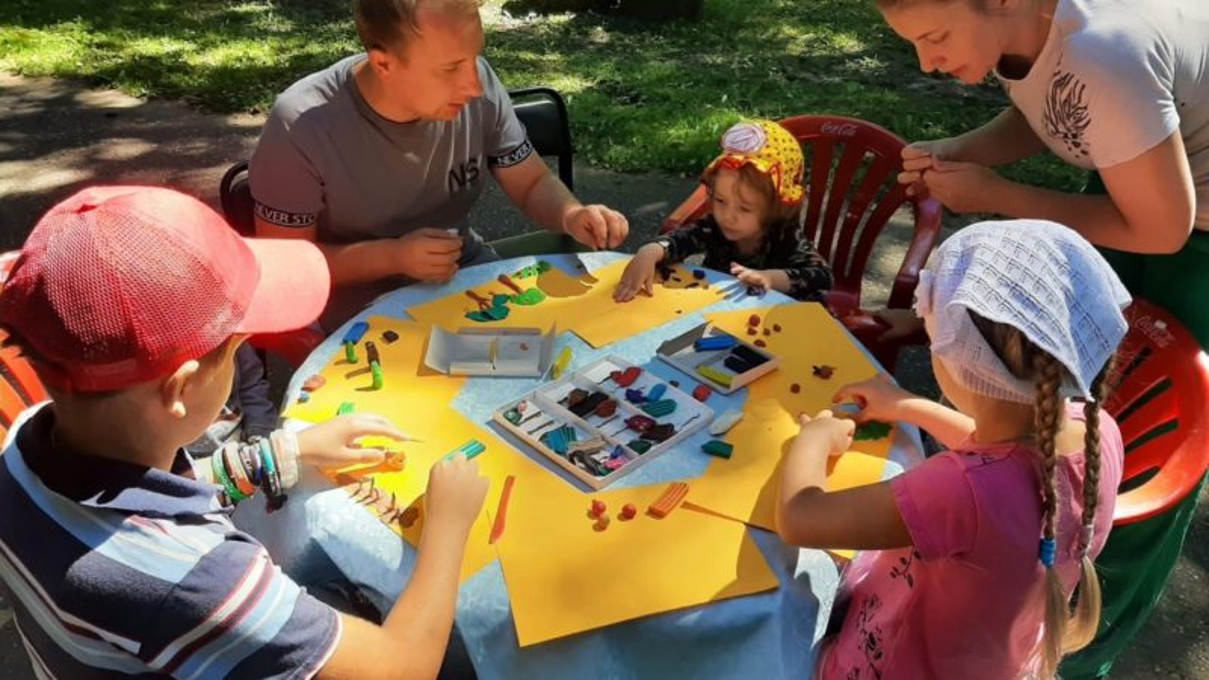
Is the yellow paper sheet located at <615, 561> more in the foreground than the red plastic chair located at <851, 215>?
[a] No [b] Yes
[b] Yes
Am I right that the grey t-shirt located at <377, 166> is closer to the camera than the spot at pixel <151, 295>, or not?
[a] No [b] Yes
[a] No
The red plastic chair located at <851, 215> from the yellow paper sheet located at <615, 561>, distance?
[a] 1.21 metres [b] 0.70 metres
[a] 1.21 metres
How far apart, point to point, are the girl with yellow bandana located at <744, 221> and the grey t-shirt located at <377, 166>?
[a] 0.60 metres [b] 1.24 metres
[a] 0.60 metres
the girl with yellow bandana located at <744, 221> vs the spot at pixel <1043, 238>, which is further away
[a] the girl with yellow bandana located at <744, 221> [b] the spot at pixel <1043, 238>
[a] the girl with yellow bandana located at <744, 221>
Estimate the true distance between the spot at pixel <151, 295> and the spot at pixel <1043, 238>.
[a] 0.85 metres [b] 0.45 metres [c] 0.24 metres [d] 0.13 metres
[a] 0.85 metres
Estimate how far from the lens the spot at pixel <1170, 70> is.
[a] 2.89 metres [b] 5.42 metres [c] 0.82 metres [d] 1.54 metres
[d] 1.54 metres
